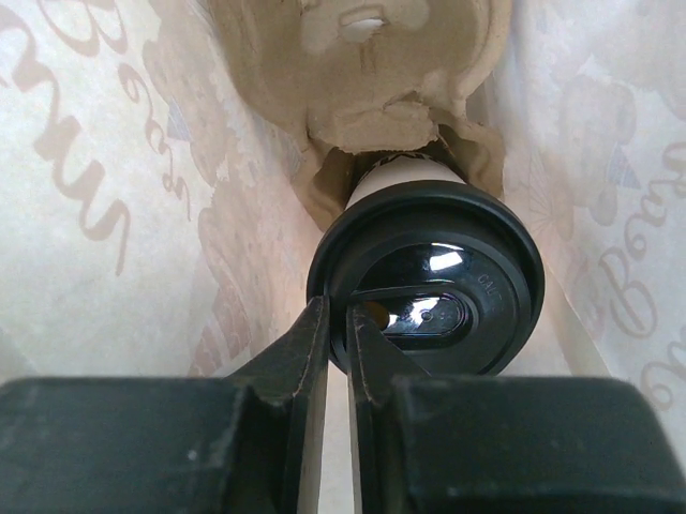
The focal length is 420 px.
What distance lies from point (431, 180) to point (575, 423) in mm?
119

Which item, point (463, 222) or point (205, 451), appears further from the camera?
point (463, 222)

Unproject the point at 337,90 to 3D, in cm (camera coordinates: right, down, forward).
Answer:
(-0.3, -7.1, 18.0)

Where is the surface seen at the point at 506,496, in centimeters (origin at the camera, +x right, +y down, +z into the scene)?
(1.1, 1.7, 2.9)

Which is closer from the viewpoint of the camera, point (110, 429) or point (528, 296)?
point (110, 429)

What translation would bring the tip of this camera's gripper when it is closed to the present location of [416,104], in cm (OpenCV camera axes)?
(3.3, -8.2, 2.6)

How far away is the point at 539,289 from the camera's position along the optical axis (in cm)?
15.3

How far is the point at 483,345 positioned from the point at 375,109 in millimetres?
105

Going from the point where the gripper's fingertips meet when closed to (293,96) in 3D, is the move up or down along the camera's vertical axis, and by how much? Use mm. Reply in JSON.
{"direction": "up", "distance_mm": 86}

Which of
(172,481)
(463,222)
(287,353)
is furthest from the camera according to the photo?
(463,222)

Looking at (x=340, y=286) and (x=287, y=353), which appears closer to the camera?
(x=287, y=353)

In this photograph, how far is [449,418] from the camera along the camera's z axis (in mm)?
34

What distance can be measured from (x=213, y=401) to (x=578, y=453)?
30 mm

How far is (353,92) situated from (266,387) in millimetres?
142

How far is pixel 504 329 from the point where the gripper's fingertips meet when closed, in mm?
61

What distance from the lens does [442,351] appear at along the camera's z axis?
0.501 feet

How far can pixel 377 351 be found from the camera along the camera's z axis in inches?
3.65

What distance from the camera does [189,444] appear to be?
33mm

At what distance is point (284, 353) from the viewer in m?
0.091

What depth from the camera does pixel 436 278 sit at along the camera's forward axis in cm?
14.4

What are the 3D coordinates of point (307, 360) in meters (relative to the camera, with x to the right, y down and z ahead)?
(-0.008, 0.022, 0.089)

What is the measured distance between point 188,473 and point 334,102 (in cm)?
17.0

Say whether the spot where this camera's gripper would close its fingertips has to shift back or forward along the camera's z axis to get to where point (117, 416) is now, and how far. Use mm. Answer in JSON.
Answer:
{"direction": "back", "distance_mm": 117}

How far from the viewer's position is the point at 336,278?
0.145 meters

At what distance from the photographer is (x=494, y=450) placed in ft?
0.102

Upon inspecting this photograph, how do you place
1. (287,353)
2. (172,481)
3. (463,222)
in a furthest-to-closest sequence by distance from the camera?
(463,222) > (287,353) > (172,481)
